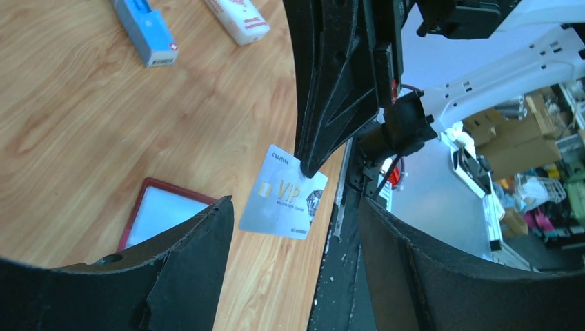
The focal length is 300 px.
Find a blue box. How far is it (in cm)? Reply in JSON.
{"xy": [141, 20], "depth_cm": 36.3}
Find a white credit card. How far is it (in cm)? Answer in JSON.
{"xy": [287, 193], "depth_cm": 20.1}
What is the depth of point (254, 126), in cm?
45.1
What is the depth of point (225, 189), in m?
0.380
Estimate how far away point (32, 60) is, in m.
0.303
